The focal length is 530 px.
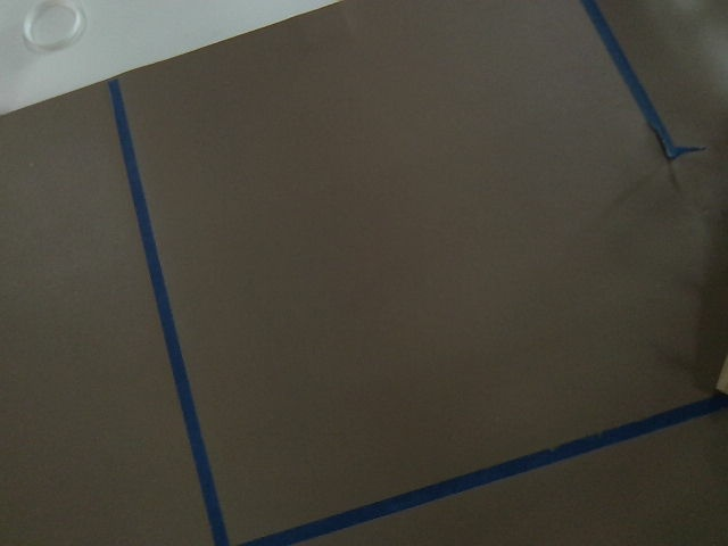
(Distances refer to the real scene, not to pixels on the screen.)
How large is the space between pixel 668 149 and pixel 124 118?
17.24 inches

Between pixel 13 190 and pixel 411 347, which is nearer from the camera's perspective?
pixel 411 347

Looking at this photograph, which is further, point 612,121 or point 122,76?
point 122,76

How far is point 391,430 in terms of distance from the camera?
1.213ft

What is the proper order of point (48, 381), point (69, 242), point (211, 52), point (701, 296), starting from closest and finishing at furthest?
point (701, 296), point (48, 381), point (69, 242), point (211, 52)

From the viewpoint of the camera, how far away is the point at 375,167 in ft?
1.369

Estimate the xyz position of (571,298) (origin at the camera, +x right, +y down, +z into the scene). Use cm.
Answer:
(14.8, 1.6, 37.8)

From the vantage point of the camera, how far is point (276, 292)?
0.401 metres

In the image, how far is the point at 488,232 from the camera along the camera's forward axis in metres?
0.396

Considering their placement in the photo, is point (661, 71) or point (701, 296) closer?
point (701, 296)

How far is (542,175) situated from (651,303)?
120mm

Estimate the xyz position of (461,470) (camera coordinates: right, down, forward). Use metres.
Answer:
(0.066, 0.132, 0.359)

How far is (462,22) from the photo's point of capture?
441 millimetres

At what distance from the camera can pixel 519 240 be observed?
392 millimetres

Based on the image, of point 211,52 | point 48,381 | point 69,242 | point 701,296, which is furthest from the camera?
point 211,52

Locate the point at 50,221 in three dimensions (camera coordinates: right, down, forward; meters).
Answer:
(-0.258, -0.045, 0.434)

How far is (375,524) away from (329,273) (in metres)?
0.179

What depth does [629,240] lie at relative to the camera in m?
0.383

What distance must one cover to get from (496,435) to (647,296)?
145 mm

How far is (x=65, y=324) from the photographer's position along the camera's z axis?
1.348ft

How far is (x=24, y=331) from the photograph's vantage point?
41.3cm

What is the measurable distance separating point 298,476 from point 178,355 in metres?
0.126

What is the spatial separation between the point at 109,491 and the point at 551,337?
1.093 ft
